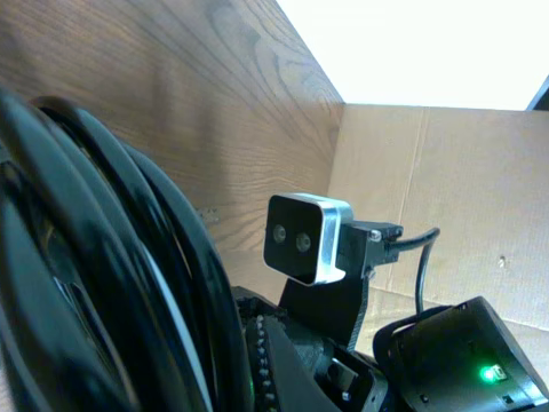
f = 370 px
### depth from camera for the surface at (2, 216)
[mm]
Around 66 mm.

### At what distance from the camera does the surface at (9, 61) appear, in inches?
I'd say 8.4 in.

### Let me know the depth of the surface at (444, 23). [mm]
518 mm or so.

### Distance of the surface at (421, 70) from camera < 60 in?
yes

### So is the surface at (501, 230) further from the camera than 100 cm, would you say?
no

